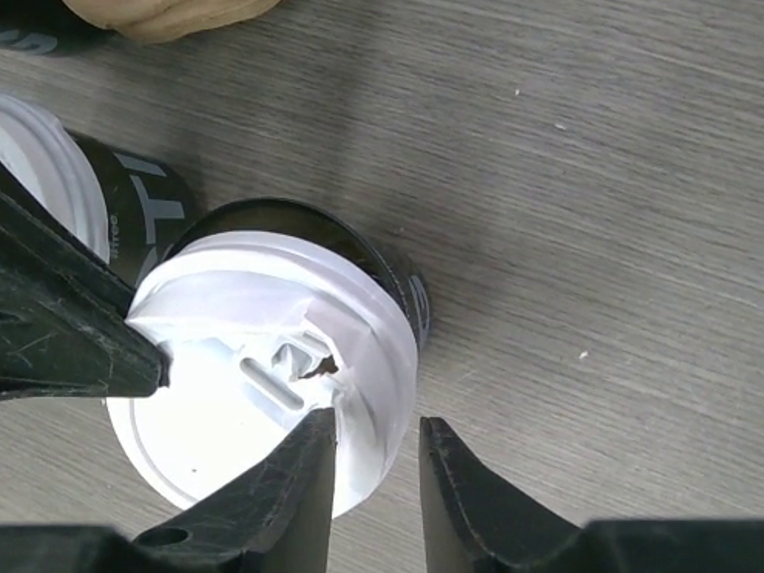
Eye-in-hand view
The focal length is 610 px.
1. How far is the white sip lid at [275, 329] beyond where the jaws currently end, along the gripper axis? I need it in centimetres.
Approximately 1.1 cm.
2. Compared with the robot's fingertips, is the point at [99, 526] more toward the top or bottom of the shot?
The point at [99, 526] is closer to the bottom edge than the robot's fingertips.
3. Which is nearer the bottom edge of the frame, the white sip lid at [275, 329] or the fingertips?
The fingertips are nearer the bottom of the frame than the white sip lid at [275, 329].
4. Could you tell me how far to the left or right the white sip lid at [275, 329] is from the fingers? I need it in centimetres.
Looks like 2.2 cm left.
